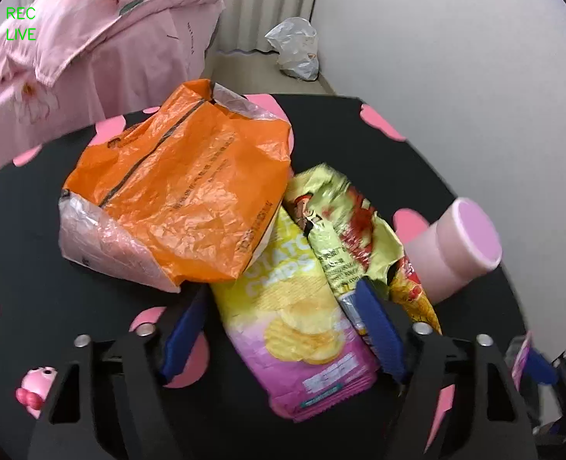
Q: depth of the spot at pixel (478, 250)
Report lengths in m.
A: 0.097
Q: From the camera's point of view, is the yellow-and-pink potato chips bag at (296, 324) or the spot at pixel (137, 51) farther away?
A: spot at pixel (137, 51)
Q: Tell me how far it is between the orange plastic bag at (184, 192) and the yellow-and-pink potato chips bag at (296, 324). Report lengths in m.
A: 0.083
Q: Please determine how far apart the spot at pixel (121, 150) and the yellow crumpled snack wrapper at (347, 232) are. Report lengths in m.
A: 0.139
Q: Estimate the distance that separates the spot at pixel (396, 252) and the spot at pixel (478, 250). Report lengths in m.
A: 0.050
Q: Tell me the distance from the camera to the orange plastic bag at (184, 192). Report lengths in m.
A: 0.109
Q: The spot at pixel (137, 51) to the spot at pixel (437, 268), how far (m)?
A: 0.377
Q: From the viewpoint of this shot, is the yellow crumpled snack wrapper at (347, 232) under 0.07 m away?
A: no
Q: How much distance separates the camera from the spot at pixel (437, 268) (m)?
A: 0.120
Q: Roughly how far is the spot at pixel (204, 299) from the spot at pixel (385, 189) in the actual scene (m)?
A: 0.178
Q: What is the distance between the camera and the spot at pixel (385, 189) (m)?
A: 0.202
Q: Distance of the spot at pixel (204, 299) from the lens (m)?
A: 0.100
